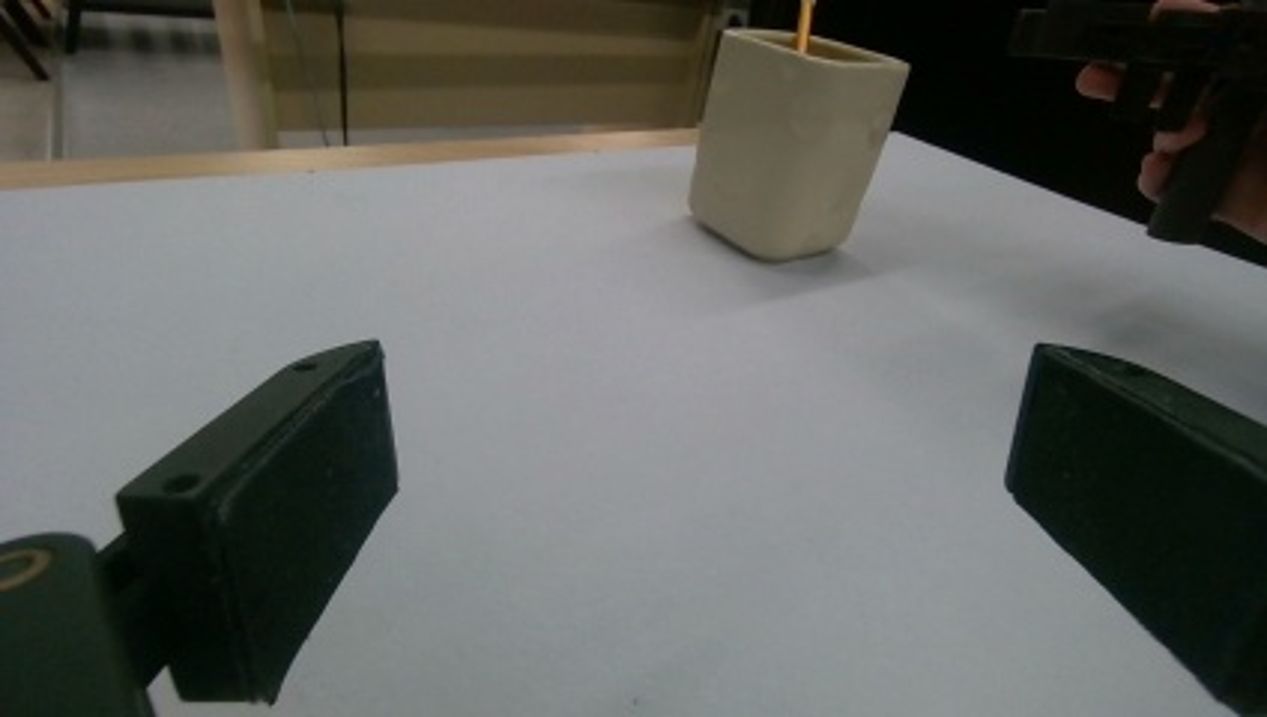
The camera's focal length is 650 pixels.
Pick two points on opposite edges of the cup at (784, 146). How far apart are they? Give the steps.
Real size ≈ 9.9 cm
Endpoints: (700, 126), (874, 169)
Size in the image = √((874 - 700)² + (169 - 126)²) = 179 px
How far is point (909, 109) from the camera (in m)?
1.308
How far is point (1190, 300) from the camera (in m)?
0.423
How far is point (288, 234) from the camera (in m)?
0.307
